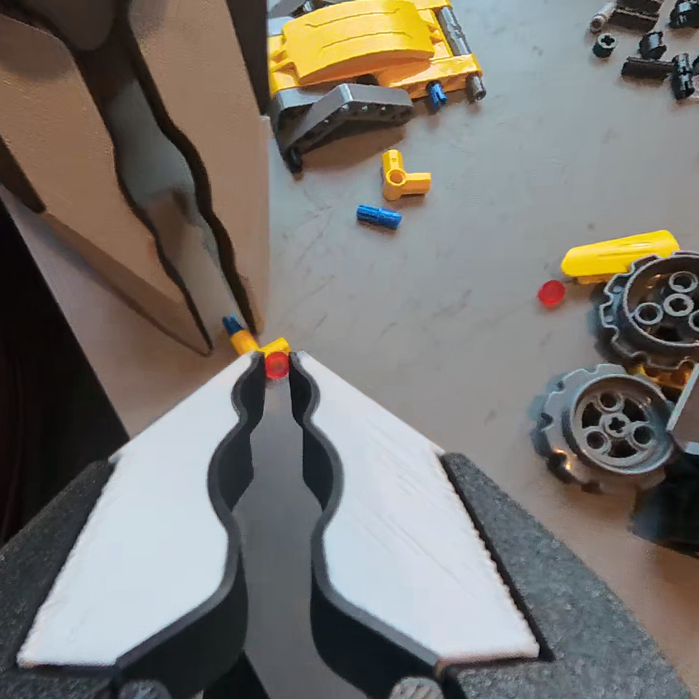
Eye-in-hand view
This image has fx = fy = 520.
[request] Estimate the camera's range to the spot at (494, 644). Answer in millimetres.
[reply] 64 millimetres
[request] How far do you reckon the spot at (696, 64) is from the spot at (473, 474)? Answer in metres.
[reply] 0.208 metres
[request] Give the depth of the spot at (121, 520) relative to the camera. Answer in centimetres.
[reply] 7.6 centimetres
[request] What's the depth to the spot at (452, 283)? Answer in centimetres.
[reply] 19.3 centimetres
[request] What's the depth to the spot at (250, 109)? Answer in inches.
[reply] 5.8 inches
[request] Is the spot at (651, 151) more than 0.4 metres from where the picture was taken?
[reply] Nope
